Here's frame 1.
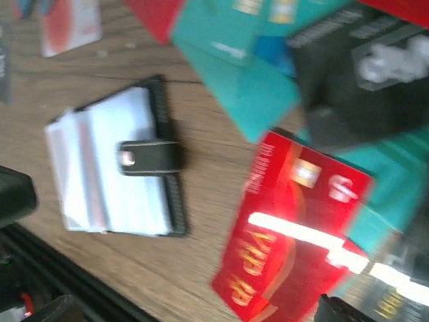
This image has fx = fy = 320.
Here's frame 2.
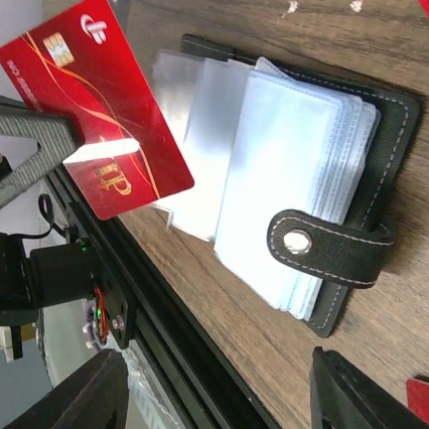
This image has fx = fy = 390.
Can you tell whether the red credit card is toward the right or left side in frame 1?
right
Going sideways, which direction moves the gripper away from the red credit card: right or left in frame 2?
right
